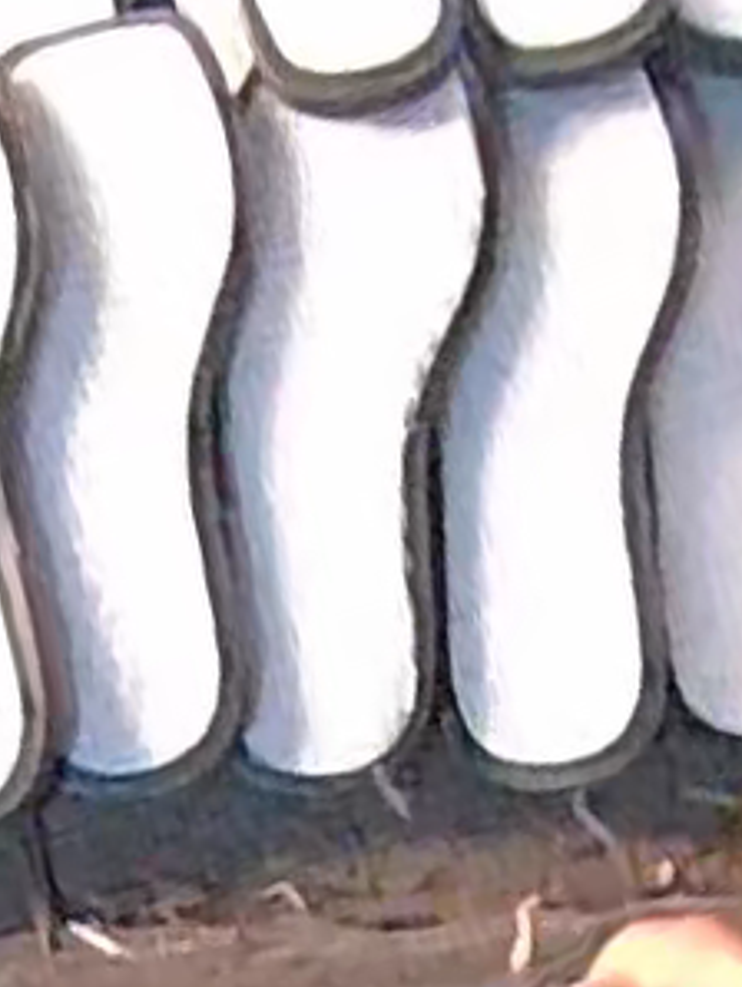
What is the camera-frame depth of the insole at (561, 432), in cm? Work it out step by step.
Edge pixels: (571, 82), (542, 791)
Real size across the line of sight: about 22.1 cm
Size in pixels = sqrt((571 - 542)^2 + (791 - 82)^2) = 710 px
Focal length: about 1990 px
Depth = focal length * real size / size in pixels = 1990 * 22.1 / 710 = 61.9 cm
